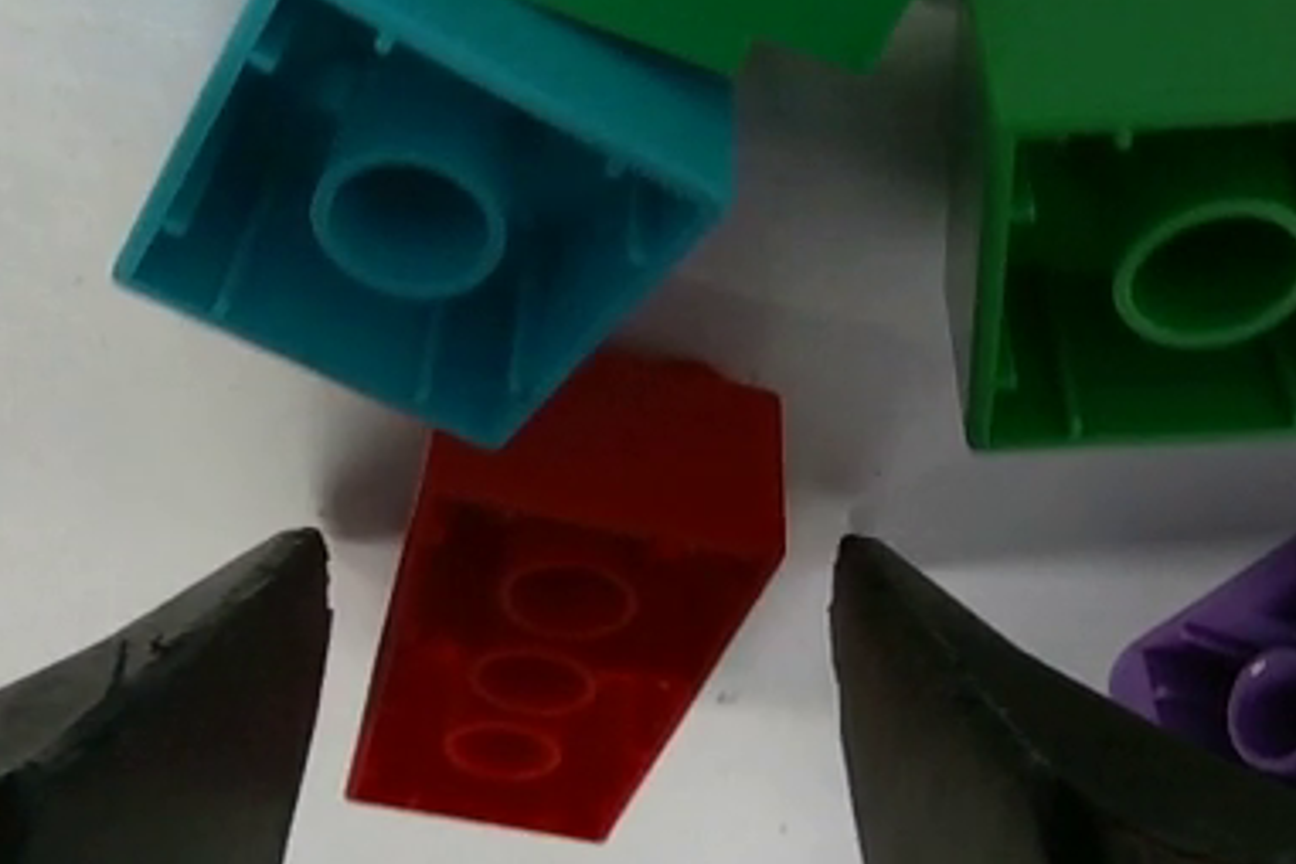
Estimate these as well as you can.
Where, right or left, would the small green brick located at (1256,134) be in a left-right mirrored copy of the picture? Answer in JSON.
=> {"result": "left"}
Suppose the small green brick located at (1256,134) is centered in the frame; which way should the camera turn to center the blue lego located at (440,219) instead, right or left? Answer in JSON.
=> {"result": "left"}
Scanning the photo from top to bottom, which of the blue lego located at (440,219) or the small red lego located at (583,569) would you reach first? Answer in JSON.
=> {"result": "the blue lego"}
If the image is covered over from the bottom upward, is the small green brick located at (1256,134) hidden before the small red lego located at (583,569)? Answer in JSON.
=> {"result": "no"}
